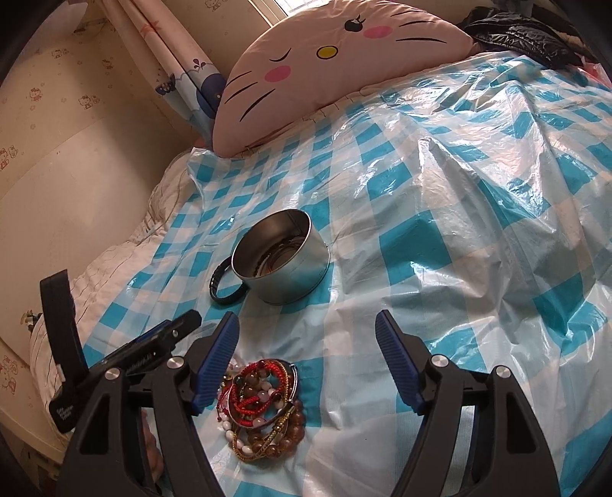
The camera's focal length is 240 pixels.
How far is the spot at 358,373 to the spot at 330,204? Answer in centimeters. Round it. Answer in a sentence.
A straight line from the spot at 358,373 to the spot at 330,204 would be 22 cm long.
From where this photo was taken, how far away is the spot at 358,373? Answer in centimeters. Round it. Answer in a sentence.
Looking through the camera, the spot at 358,373 is about 15 cm away.
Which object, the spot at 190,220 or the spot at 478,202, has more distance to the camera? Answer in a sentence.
Of the pair the spot at 190,220 and the spot at 478,202, the one farther out is the spot at 190,220.
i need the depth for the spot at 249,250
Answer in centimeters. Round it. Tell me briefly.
The scene depth at the spot at 249,250 is 28 cm.
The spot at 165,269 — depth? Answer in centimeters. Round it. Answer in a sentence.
The distance from the camera to the spot at 165,269 is 45 cm.
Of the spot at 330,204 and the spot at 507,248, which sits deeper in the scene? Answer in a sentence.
Measured from the camera, the farther of the spot at 330,204 and the spot at 507,248 is the spot at 330,204.
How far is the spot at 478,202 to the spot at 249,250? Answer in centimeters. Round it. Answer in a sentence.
As the crow flies, the spot at 478,202 to the spot at 249,250 is 25 cm.
